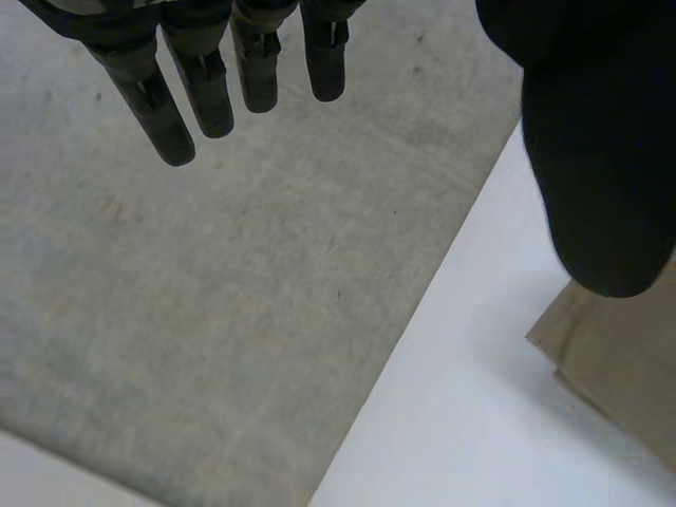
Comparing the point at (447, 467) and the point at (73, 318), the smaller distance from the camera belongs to the point at (447, 467).
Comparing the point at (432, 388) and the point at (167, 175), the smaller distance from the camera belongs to the point at (432, 388).
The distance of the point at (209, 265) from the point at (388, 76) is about 338 mm.
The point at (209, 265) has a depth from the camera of 538 mm.
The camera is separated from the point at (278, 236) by 541 mm.
